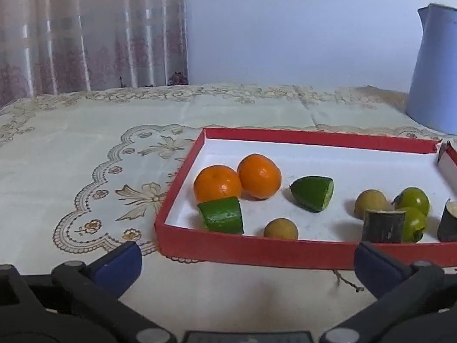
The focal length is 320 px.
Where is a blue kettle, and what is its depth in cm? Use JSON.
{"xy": [448, 99], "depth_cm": 48.7}
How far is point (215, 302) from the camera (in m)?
0.211
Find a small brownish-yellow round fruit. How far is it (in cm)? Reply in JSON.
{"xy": [280, 228], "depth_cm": 24.6}
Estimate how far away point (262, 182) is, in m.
0.301
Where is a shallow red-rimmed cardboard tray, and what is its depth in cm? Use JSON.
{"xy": [345, 158], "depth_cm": 38.9}
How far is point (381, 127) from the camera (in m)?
0.503
